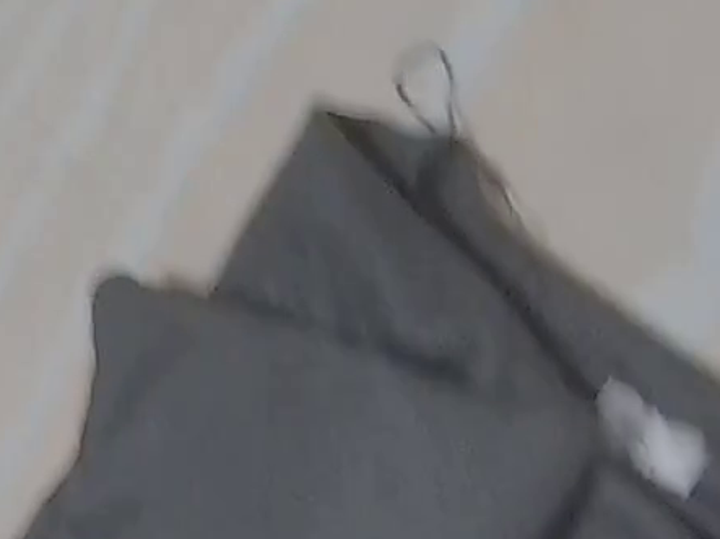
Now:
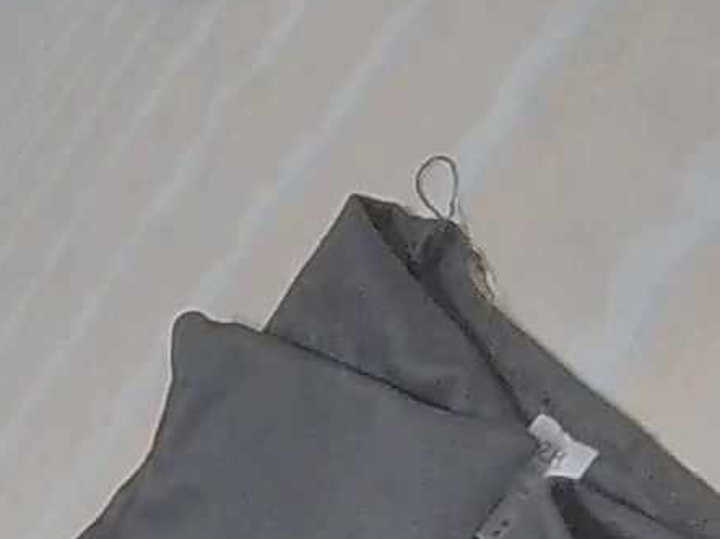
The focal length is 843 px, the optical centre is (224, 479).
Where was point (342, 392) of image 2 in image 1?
[321, 367]
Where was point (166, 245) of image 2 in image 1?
[81, 189]
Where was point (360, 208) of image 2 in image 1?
[327, 121]
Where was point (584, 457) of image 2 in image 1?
[683, 448]
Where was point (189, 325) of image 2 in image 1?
[113, 288]
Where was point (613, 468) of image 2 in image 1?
out of view
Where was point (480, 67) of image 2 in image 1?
out of view
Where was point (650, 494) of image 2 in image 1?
out of view
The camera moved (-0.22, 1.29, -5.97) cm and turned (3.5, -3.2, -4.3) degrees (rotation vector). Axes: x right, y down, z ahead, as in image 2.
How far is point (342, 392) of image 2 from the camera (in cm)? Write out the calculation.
Match in image 1: (321, 367)
Lens distortion: small
Without the rotation = (321, 367) rotated by (-3.5, 3.2, 4.3) degrees = (375, 428)
Disparity in y = 428 − 392 = 36 px
Pixels from centre = 428 − 479 = -51 px
Depth = (focal length × move down − pixels from centre × move ahead) ÷ disparity = (843 × 1.29 − (-51) × (-5.97)) ÷ 36 = (1087.47 − 304.47) ÷ 36 = 783 ÷ 36 = 21.8 cm
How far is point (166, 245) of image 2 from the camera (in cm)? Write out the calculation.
Match in image 1: (81, 189)
Lens distortion: too large to triangulate
Depth by eye ≈ 34.9 cm
